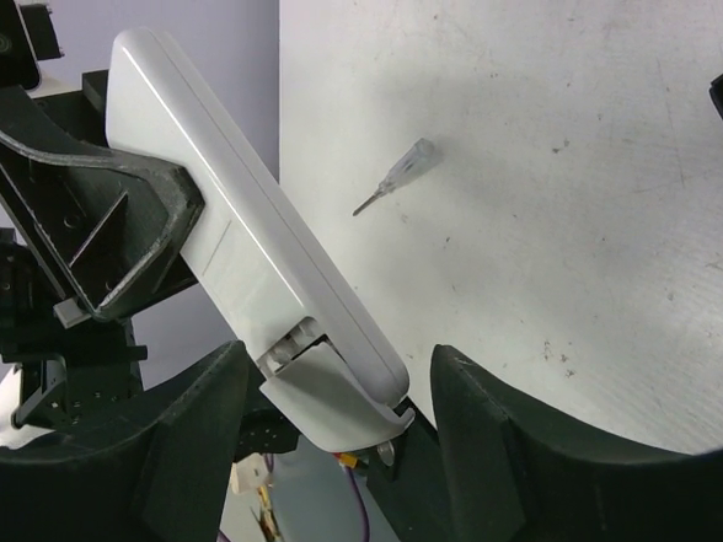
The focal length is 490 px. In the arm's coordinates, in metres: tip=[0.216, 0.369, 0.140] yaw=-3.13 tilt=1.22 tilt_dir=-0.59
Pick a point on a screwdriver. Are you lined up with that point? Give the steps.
Screwdriver: pixel (416, 160)
Going straight down, the gripper lands at: (337, 354)
Gap right in the picture ≈ -0.149 m (measured parallel to the ground, though from here the point appears right of the landing spot)
Gap up in the picture ≈ 0.051 m
Picture right, in the arm's axes = (cos(yaw), sin(yaw)) = (cos(-3.13), sin(-3.13)) = (-1.000, -0.012)
Picture up, in the arm's axes = (-sin(yaw), cos(yaw)) = (0.012, -1.000)
Move = gap right * picture right + gap up * picture up = -0.149 * (-1.000, -0.012) + 0.051 * (0.012, -1.000) = (0.150, -0.049) m
Target = tip + move = (0.216, 0.369) + (0.150, -0.049) = (0.366, 0.320) m
Length of the move = sqrt(0.150^2 + (-0.049)^2) = 0.158 m
Lined up (within 0.02 m)? 0.158 >= 0.02, so no
